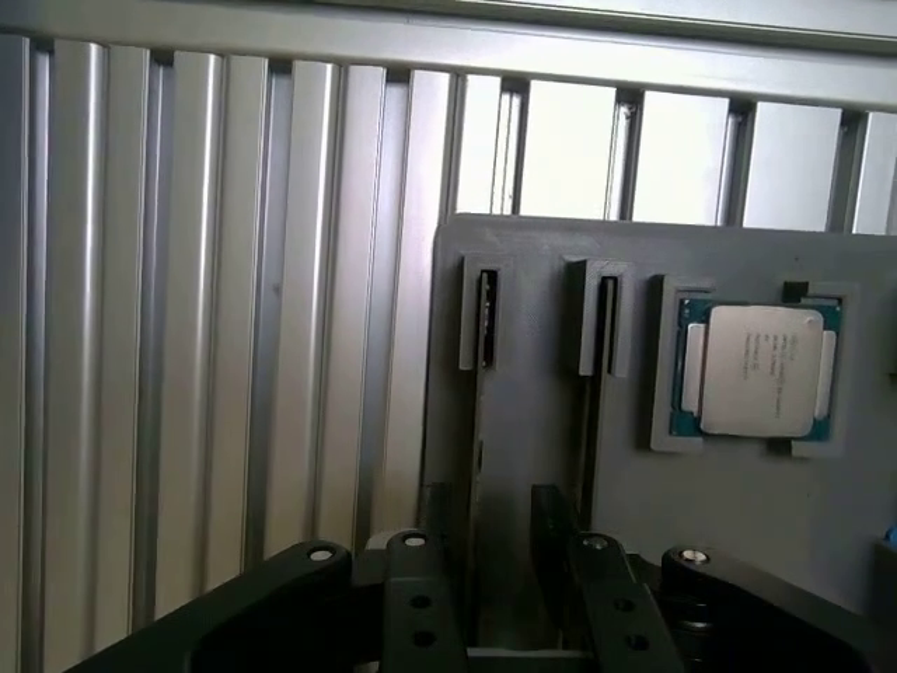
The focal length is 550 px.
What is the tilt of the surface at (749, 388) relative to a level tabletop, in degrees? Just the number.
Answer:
1
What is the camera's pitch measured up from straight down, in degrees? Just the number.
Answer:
4
